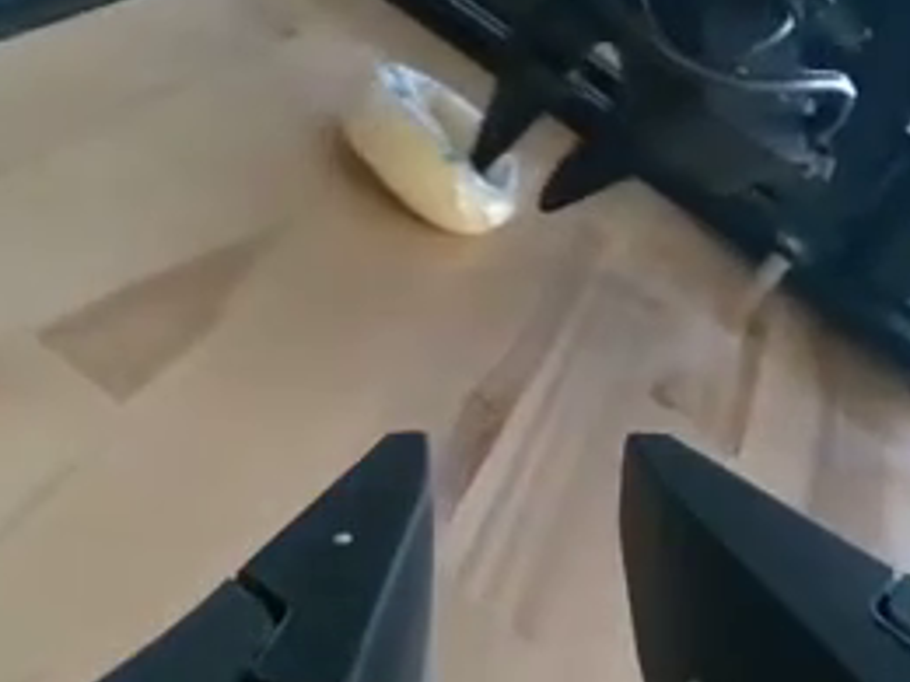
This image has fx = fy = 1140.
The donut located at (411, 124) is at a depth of 44.3 cm.
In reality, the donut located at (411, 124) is 7.8 cm wide.
